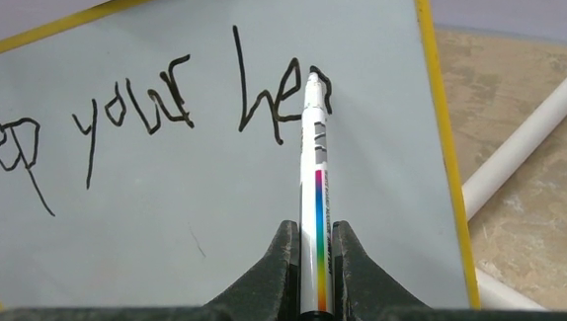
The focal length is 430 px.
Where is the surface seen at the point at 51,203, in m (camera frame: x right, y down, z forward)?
(-0.148, 0.028, 0.286)

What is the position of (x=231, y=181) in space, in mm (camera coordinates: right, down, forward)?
(-29, 12, 246)

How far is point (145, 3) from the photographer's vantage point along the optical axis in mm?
225

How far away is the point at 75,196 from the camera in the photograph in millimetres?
279

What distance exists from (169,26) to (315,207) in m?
0.133

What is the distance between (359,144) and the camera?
22.0 cm

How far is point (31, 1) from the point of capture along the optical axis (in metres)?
0.591

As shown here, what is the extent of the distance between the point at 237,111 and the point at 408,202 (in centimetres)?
10.3

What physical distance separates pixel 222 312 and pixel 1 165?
0.304m

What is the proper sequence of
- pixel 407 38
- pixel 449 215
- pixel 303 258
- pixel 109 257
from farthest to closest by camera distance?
pixel 109 257, pixel 449 215, pixel 407 38, pixel 303 258

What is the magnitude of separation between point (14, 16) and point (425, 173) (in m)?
0.586

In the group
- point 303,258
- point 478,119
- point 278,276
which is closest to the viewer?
point 278,276

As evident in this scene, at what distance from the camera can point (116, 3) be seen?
0.230 m

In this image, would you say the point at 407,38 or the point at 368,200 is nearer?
the point at 407,38

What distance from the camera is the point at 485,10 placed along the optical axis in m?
0.578

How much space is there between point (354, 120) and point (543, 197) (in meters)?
0.246

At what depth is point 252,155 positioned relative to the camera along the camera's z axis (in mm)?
238

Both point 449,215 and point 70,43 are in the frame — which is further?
point 70,43

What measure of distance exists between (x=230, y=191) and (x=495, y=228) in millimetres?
242

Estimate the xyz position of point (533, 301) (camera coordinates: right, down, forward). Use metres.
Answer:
(0.174, 0.098, 0.276)

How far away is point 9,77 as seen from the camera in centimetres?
26.1

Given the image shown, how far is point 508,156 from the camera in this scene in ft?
1.220

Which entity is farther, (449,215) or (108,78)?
(108,78)
